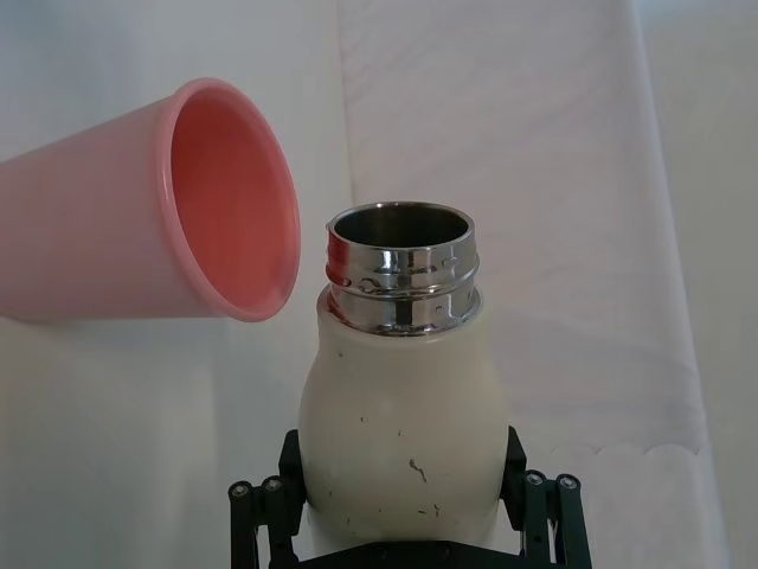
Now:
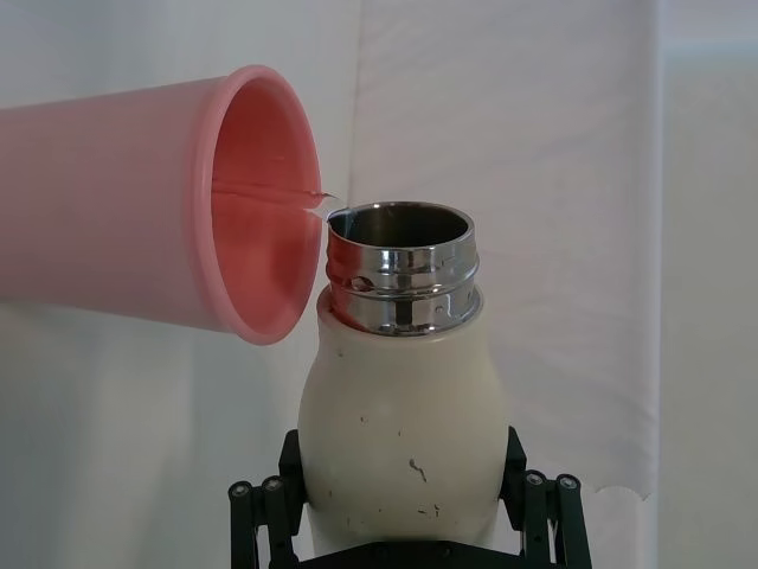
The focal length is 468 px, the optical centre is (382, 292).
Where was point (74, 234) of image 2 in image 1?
[69, 247]
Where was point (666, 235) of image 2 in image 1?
[675, 186]
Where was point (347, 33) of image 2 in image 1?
[324, 51]
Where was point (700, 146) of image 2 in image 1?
[695, 91]
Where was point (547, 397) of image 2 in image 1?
[578, 366]
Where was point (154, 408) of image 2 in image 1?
[185, 417]
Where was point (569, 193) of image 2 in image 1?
[564, 161]
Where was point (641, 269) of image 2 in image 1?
[651, 223]
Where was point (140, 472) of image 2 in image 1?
[180, 477]
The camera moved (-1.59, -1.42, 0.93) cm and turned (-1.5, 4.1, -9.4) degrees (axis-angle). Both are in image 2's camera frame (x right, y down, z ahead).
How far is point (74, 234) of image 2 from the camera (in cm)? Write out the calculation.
In image 1: (69, 247)
Lens distortion: small
Corrected for the turn = (69, 247) rotated by (1.5, -4.1, 9.4) degrees = (30, 176)
Disparity in y = 176 - 234 = -58 px
Pixels from centre = 176 - 292 = -116 px
Depth = (focal length * move down - pixels from centre * move ahead) / disparity = (468 * (-1.42) - (-116) * 0.93) / (-58) = (-664.56 - (-107.88)) / (-58) = -556.68 / (-58) = 9.6 cm
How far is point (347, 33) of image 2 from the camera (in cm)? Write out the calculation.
In image 1: (324, 51)
Lens distortion: small
Corrected for the turn = (324, 51) rotated by (1.5, -4.1, 9.4) degrees = (331, 24)
Disparity in x = 331 - 347 = -16 px
Pixels from centre = 331 - 382 = -51 px
Depth = (focal length * move right - pixels from centre * move ahead) / disparity = (468 * (-1.59) - (-51) * 0.93) / (-16) = (-744.12 - (-47.43)) / (-16) = -696.69 / (-16) = 43.5 cm
